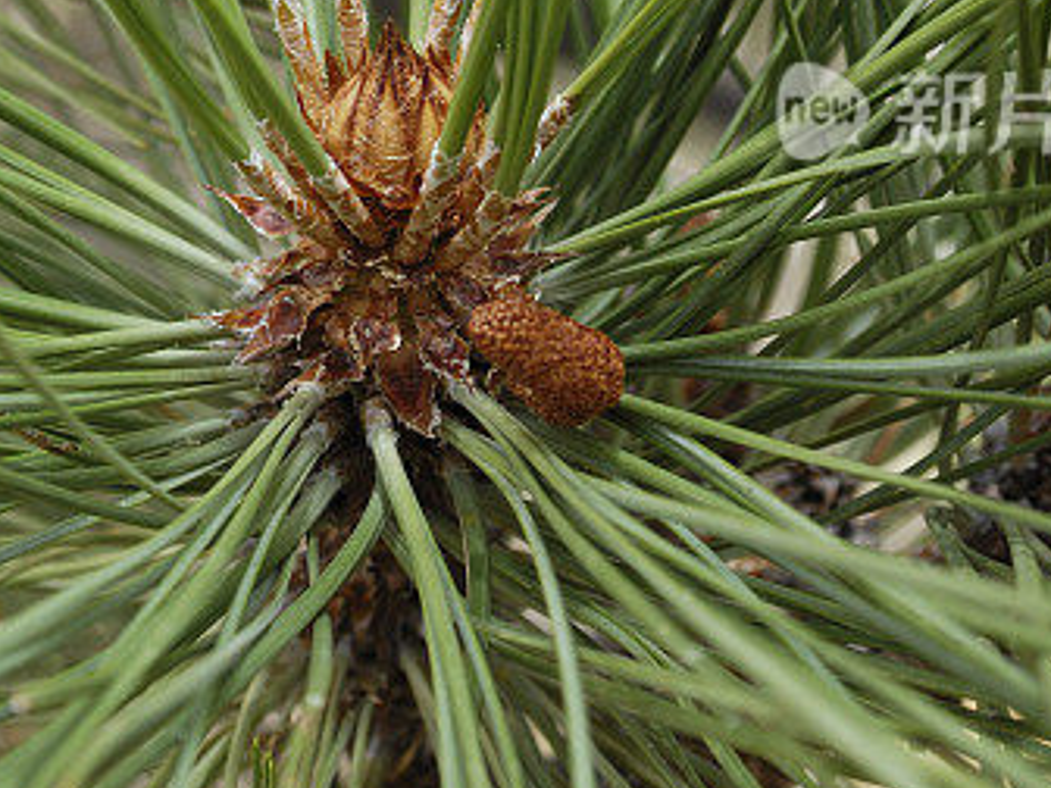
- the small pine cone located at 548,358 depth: 23 cm.
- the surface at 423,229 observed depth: 24 cm.
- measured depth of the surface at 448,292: 24 cm.
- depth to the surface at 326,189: 23 cm.
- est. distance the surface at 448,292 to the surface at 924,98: 5 cm.
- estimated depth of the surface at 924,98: 23 cm.
